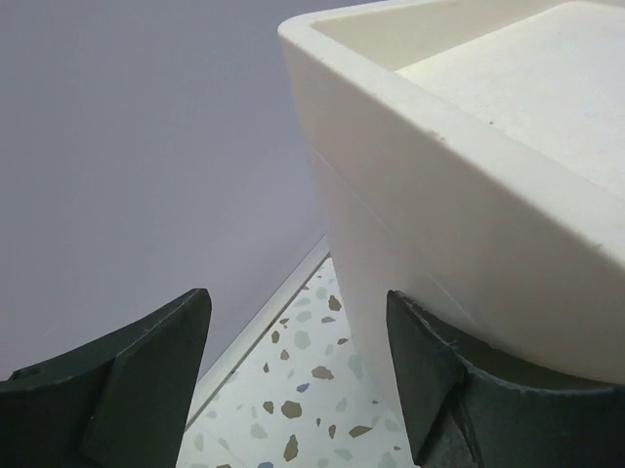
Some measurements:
<question>Say whether point column 262, row 88 is located less than 16 cm from the camera that shot this. Yes or no?</question>
<answer>no</answer>
<question>how far is it point column 560, row 445 to point column 360, row 207
In cm, please. Reply in plain English.</question>
<answer>It's about 10.9 cm.</answer>
<question>How far is point column 262, row 88 to point column 199, row 99 in cm? Reply in plain English.</question>
<answer>6.5 cm</answer>
<question>Depth difference? point column 40, row 155 vs. point column 360, row 207. In cm, please. Reply in plain English.</question>
<answer>My estimate is 6.1 cm.</answer>
<question>Estimate depth: point column 209, row 21. In cm, please. Reply in plain English.</question>
<answer>Point column 209, row 21 sits about 26.8 cm away.</answer>
<question>What's the camera's distance to point column 382, row 393 in cm? Reply in plain English.</question>
<answer>Its depth is about 30.3 cm.</answer>
<question>Depth estimate for point column 560, row 445, please. In cm, please. Reply in plain English.</question>
<answer>Around 5.1 cm.</answer>
